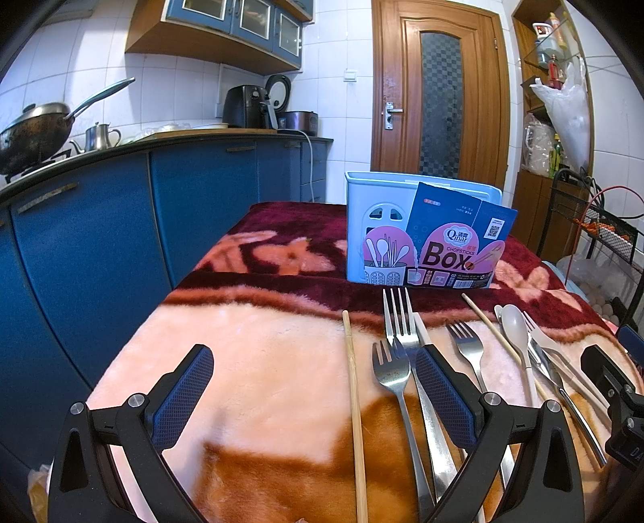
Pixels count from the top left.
direct distance the wooden chopstick at [354, 402]–the grey spoon at [515, 326]:
0.166 m
the grey spoon at [515, 326]/the point at [341, 138] closer to camera:
The grey spoon at [515, 326]
camera-to-wooden chopstick at [354, 402] distance:
0.133 m
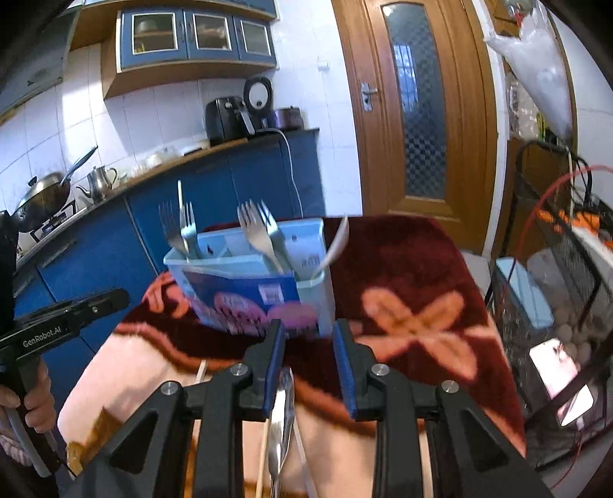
direct distance the white spoon at [337, 245]–the point at [432, 402]:
0.165 m
camera-to-metal spoon at [282, 418] distance:
0.177 m
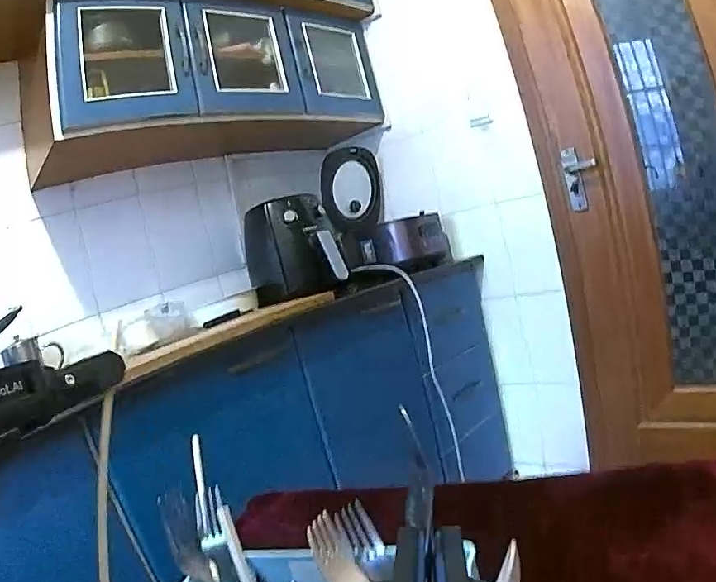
direct distance the wooden door at [662, 187]–the counter at [233, 326]:
1.118 m
camera-to-point at [475, 308] distance:
1.578 m
